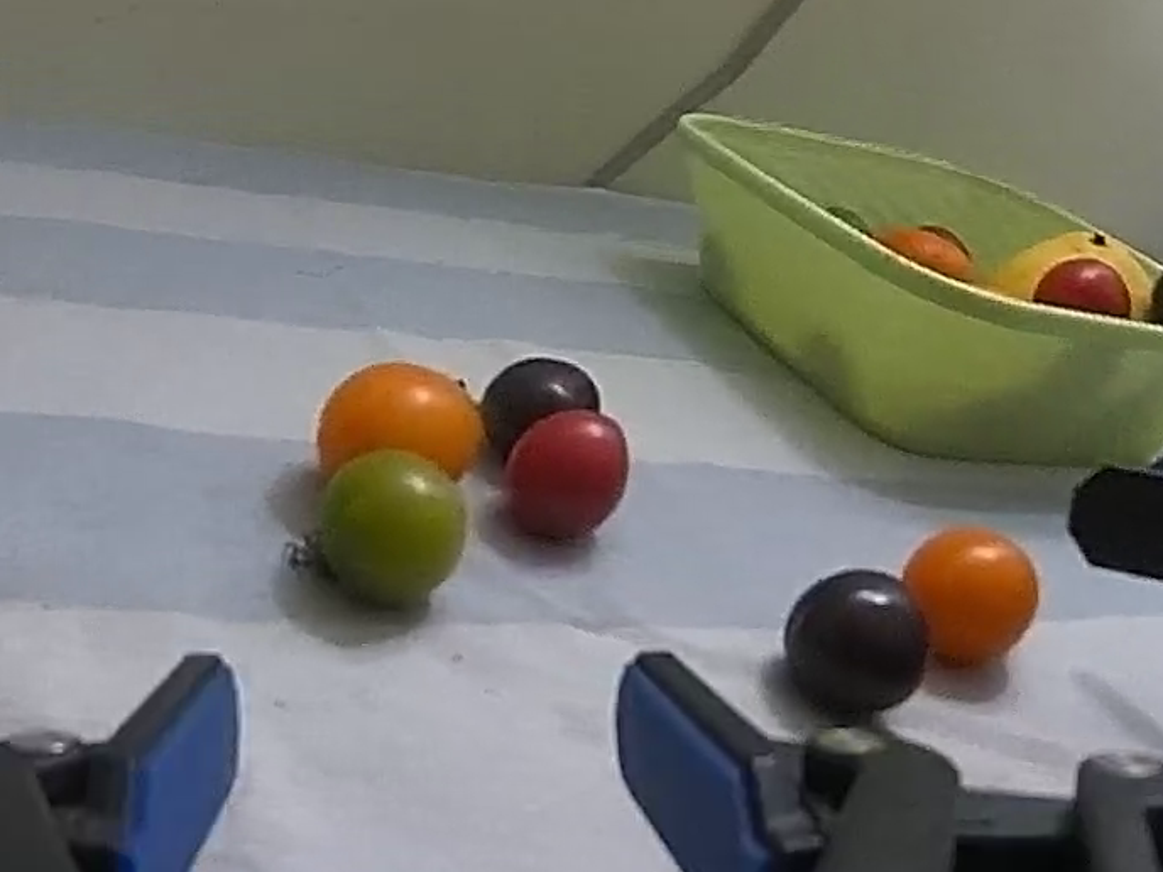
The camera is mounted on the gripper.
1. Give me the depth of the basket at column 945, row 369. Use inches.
roughly 12.5 in
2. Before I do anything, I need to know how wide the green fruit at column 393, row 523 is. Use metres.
roughly 0.026 m
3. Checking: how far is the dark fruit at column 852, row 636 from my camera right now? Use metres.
roughly 0.215 m
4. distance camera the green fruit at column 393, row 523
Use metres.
roughly 0.215 m
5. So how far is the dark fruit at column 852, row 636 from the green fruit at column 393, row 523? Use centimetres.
roughly 8.5 cm
